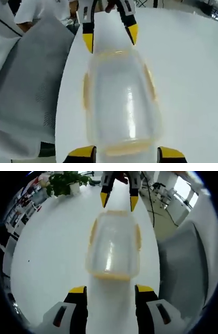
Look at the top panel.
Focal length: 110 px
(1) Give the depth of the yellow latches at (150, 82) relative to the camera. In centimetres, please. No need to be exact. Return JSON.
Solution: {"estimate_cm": 25}
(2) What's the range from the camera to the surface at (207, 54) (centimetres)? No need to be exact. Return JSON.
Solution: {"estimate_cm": 27}
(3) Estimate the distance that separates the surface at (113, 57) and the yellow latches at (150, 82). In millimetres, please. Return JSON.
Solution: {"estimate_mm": 131}
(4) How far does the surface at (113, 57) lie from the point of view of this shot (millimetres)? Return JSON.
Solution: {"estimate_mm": 319}
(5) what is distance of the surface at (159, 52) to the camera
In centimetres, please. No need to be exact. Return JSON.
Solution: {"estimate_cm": 30}
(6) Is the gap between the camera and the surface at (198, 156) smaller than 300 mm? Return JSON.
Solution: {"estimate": true}
